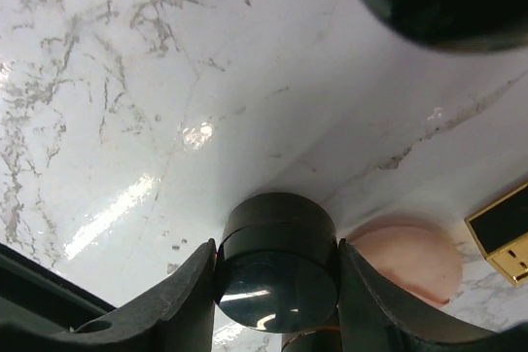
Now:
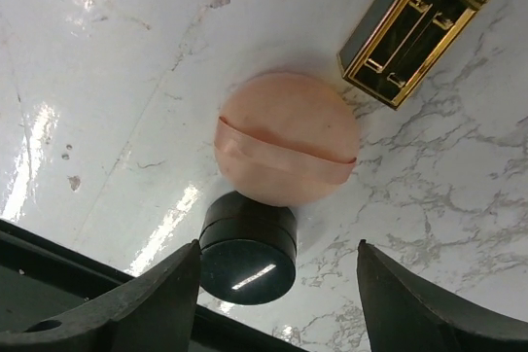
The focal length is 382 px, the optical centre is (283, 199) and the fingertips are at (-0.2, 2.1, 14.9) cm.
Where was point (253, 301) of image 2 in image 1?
out of view
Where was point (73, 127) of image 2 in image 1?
[196, 227]
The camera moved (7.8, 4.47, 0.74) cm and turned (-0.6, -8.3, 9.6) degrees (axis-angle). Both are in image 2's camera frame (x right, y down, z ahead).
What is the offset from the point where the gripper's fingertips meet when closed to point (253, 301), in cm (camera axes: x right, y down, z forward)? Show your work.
Same point in image 1: out of view, so can't triangulate
Depth ≈ 17.7 cm
Right of the camera = (x - centre x) × depth / focal length = (253 - 283) × 17.7 / 382 = -1.4 cm
Down from the camera = (y - centre y) × depth / focal length = (301 - 199) × 17.7 / 382 = 4.7 cm
Offset = (right, down, depth) - fingertips = (-1.4, 4.7, 17.7) - (-0.2, 2.1, 14.9) = (-1.2, 2.6, 2.8) cm
Between the fingers? no
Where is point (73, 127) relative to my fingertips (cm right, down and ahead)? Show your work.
Same point in image 1: (196, 227)
Lens distortion: small
Corrected for the turn = (196, 227) rotated by (0.6, 8.3, -9.6) degrees = (258, 232)
Disparity in x = 258 - 73 = 185 px
Pixels from centre = 258 - 283 = -25 px
Depth = (focal length × move right - pixels from centre × move ahead) / disparity = (382 × 7.8 - (-25) × 0.74) / 185 = (2979.6 - (-18.5)) / 185 = 2998.1 / 185 = 16.2 cm
Right of the camera = (x - centre x) × depth / focal length = (73 - 283) × 16.2 / 382 = -8.9 cm
Down from the camera = (y - centre y) × depth / focal length = (127 - 199) × 16.2 / 382 = -3.1 cm
Offset = (right, down, depth) - fingertips = (-8.9, -3.1, 16.2) - (-0.2, 2.1, 14.9) = (-8.7, -5.2, 1.3) cm
Between the fingers? no
